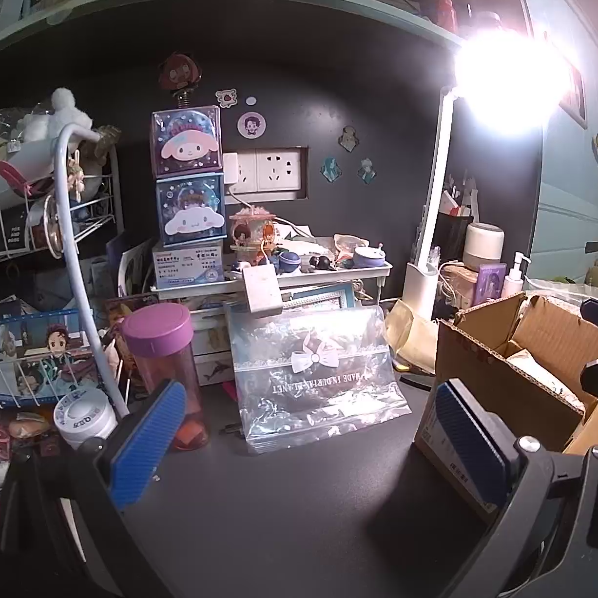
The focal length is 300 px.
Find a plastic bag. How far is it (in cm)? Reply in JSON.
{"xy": [317, 369], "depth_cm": 37.7}
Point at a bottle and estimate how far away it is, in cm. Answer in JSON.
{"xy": [166, 354], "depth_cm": 24.2}
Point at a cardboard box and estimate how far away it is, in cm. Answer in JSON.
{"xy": [503, 378], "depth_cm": 18.0}
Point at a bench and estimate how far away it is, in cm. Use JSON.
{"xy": [293, 510], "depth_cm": 24.1}
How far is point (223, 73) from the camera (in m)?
0.393
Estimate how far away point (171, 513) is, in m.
0.217
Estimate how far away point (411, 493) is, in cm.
25.3
